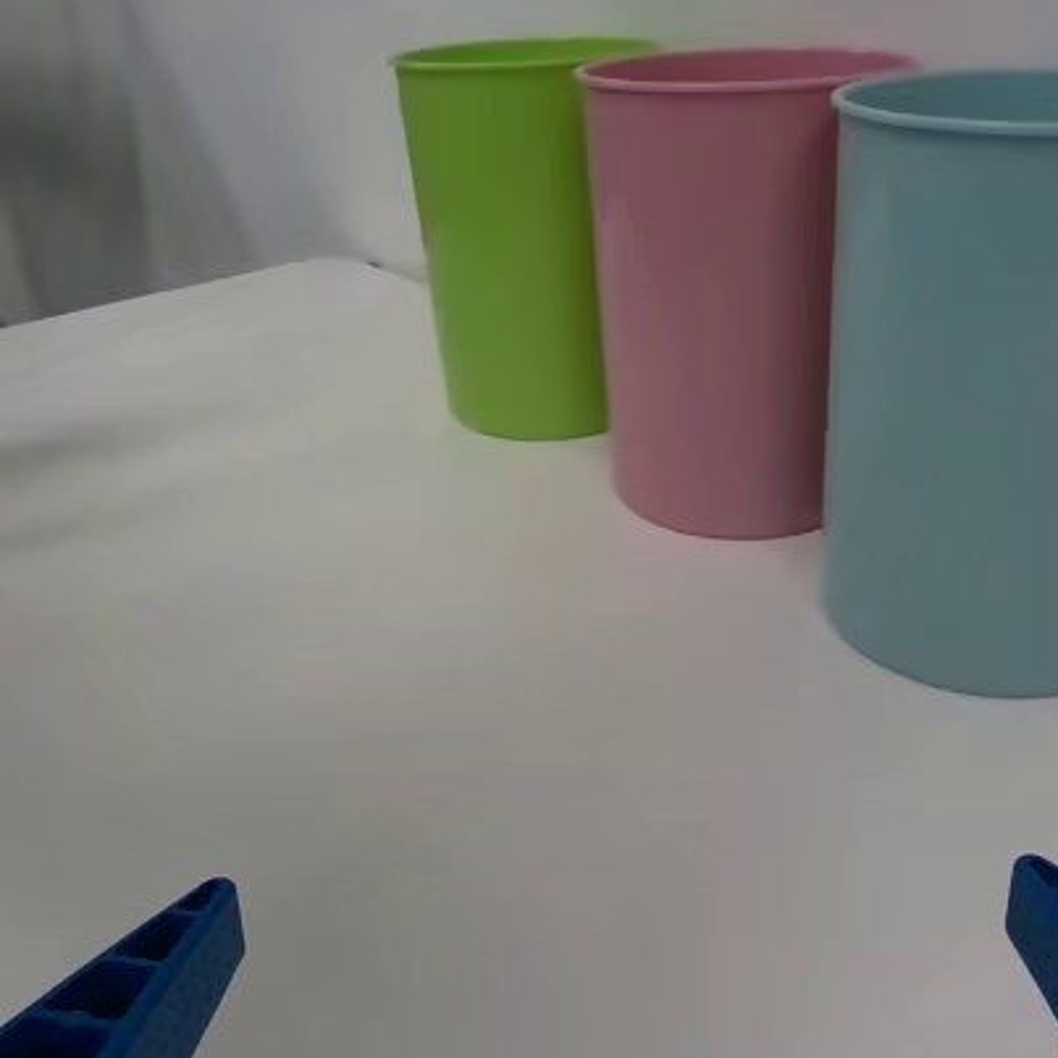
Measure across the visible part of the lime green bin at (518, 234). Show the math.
Physical size ≈ 26.8 cm
Opposite edges: (523, 40), (523, 439)
Size in pixels = 439 - 40 = 399 px
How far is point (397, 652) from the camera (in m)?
0.479
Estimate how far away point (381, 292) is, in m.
0.981
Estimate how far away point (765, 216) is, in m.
0.457
